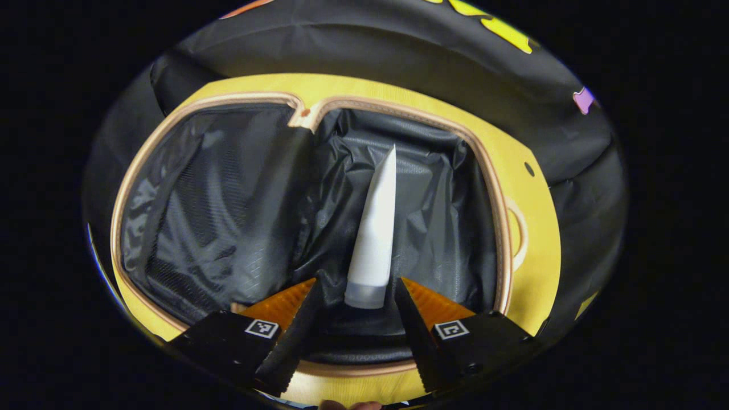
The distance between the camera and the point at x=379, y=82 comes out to 31.6 centimetres.
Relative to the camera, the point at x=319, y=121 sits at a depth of 17.0 centimetres.
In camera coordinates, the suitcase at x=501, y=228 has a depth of 14.5 centimetres.
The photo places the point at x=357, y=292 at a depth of 13.3 centimetres.
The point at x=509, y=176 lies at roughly 30.2 centimetres from the camera.
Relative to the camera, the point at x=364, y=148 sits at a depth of 22.0 centimetres.
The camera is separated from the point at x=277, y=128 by 15.7 centimetres.
